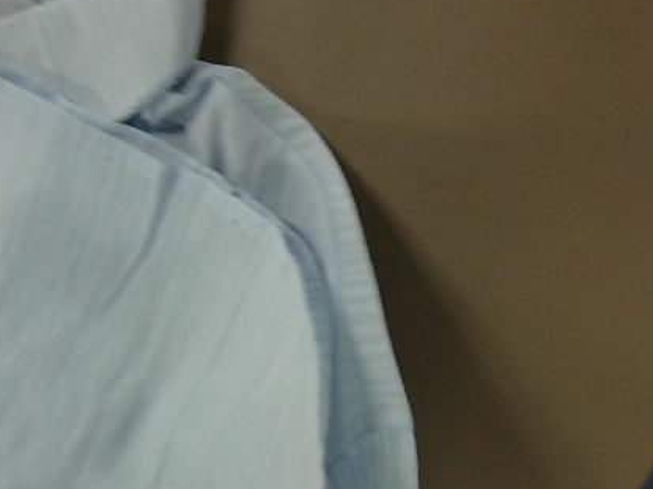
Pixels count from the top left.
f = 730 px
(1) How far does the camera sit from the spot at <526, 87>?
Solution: Maybe 23.6 centimeters.
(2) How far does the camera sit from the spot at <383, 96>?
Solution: Maybe 24.6 centimeters.
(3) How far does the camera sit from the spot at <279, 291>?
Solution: Maybe 24.8 centimeters.
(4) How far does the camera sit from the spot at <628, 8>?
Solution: Maybe 22.7 centimeters.
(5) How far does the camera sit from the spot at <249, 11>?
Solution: Maybe 25.3 centimeters.
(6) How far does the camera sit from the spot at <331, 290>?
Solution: Maybe 23.9 centimeters.
